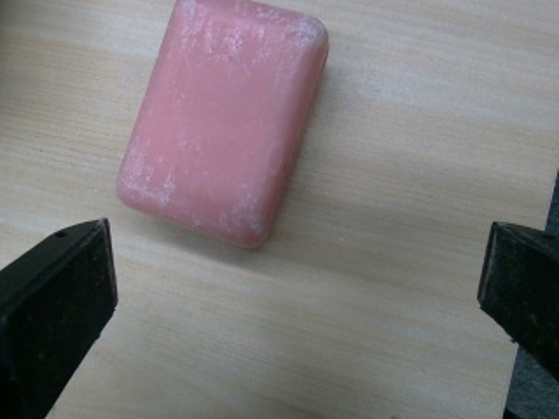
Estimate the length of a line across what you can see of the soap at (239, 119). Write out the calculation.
Real span ≈ 5.3 cm
Edges: (146, 88), (299, 139)
Span in pixels = √((299 - 146)² + (139 - 88)²) = 161 px
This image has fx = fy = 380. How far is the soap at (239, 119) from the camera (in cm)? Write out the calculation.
Depth = focal length · real span / span in pixels = 380 · 5.3 / 161 = 12.5 cm
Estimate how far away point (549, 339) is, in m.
0.07
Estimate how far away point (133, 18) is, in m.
0.16
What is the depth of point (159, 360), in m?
0.15
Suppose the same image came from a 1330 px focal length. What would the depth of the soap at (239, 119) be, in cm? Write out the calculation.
Depth = focal length · real span / span in pixels = 1330 · 5.3 / 161 = 43.8 cm
